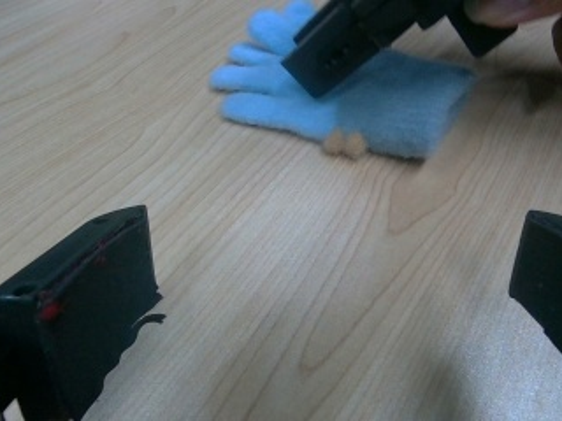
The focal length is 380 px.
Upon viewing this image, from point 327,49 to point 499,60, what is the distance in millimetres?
111

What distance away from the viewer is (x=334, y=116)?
170 mm

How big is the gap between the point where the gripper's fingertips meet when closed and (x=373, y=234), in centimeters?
3.5

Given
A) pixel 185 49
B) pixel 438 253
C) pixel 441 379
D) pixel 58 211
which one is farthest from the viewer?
pixel 185 49

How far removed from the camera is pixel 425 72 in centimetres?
17.2

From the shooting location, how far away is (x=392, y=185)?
15.5cm

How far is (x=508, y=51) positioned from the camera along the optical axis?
0.208 m

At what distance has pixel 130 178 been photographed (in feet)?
0.567

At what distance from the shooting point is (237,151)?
177 millimetres

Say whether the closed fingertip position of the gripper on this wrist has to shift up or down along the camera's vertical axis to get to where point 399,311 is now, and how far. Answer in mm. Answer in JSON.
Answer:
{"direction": "down", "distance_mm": 25}

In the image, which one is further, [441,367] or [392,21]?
[392,21]

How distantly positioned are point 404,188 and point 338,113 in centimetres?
4.6

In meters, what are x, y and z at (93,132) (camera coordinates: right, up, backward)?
(-0.095, 0.040, -0.197)

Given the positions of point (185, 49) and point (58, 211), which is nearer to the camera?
point (58, 211)

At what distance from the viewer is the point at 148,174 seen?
17.3cm

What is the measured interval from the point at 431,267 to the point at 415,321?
2.1cm

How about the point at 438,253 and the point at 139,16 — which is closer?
the point at 438,253

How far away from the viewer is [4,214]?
0.167m

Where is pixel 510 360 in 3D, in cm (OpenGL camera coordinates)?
(6.7, -4.4, -10.9)

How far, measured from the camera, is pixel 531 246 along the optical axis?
8.1 cm

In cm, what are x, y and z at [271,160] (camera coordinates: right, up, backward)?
(-0.4, 2.2, -17.1)

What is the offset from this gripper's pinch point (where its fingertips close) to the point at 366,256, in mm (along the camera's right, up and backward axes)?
(16, -9, -22)

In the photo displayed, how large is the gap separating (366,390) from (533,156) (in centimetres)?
12.2

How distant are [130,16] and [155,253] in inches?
8.49

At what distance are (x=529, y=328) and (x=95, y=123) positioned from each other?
0.210 meters

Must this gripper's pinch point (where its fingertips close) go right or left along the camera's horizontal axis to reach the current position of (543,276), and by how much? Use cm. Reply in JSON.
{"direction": "right", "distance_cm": 4.2}

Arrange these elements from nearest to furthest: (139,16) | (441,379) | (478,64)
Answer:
(441,379) < (478,64) < (139,16)
